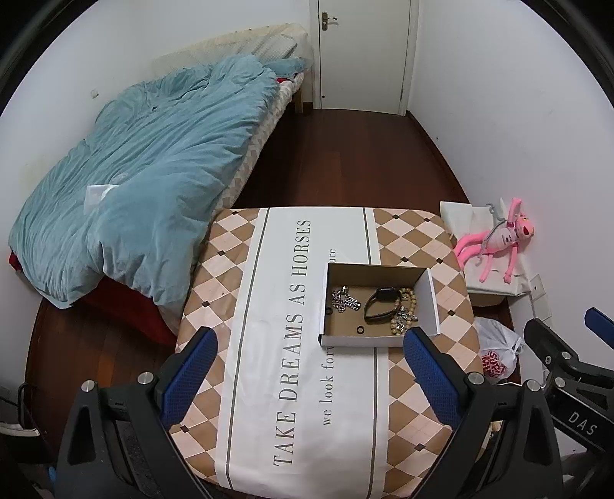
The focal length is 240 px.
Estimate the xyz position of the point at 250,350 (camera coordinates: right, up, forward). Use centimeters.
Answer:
(-9.7, -14.9, 36.3)

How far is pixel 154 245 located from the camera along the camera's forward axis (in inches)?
14.11

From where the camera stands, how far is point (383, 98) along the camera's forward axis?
177.7 centimetres

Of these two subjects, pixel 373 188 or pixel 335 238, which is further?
pixel 373 188

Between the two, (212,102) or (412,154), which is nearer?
(212,102)

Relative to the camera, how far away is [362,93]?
5.807ft

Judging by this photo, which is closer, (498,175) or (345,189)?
(498,175)

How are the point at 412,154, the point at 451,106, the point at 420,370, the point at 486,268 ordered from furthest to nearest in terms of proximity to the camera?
the point at 412,154
the point at 451,106
the point at 486,268
the point at 420,370

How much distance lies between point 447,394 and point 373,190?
130.1cm

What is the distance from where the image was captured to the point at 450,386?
64mm

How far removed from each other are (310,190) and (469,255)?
2.839 feet

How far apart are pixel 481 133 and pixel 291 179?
1.11 metres

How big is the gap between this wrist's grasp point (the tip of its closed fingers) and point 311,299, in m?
0.28

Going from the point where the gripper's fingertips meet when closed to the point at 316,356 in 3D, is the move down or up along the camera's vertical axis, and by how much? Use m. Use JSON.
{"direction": "down", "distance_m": 0.118}

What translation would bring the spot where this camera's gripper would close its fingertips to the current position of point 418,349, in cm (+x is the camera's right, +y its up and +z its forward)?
(5.0, -0.5, -3.9)

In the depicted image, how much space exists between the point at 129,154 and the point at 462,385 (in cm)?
99.5

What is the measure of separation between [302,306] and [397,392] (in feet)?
0.72

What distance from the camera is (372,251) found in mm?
467

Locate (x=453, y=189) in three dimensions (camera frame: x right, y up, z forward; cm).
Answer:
(91.3, 45.1, 123.1)

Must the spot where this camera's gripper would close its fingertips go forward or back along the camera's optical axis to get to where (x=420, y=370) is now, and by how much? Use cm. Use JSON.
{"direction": "back", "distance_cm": 4.3}

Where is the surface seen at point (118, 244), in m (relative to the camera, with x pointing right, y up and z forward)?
(-0.343, 0.030, 0.324)

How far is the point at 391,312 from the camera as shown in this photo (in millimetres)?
364

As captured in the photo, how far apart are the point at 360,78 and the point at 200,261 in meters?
2.15

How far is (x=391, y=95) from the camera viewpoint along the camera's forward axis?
1737 mm

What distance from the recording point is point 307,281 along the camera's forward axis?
0.43 m

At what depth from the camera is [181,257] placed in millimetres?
399

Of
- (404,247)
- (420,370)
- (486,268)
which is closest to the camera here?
(420,370)
